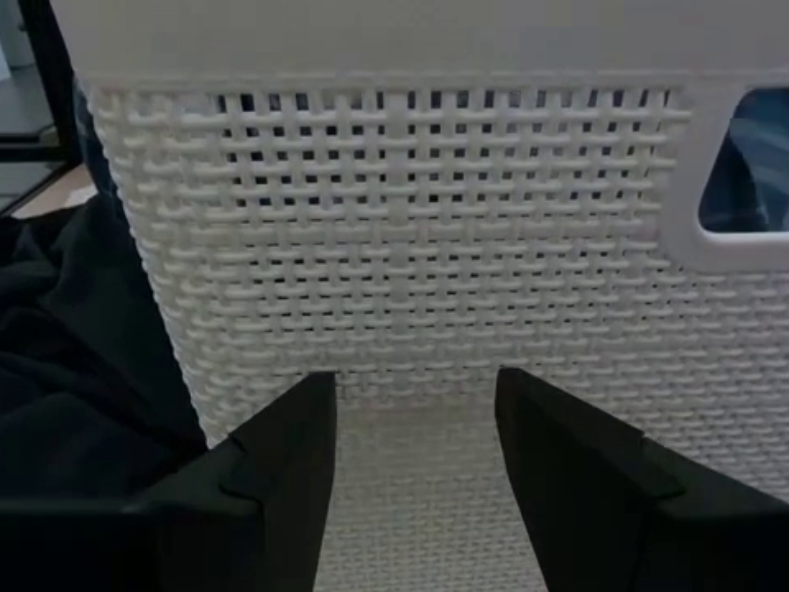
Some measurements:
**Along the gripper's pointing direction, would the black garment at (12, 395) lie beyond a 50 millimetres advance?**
yes

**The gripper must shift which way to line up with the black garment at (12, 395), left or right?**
Left for the black garment at (12, 395).

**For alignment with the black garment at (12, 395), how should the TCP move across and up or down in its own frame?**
Shift 145 millimetres to the left and 50 millimetres down.

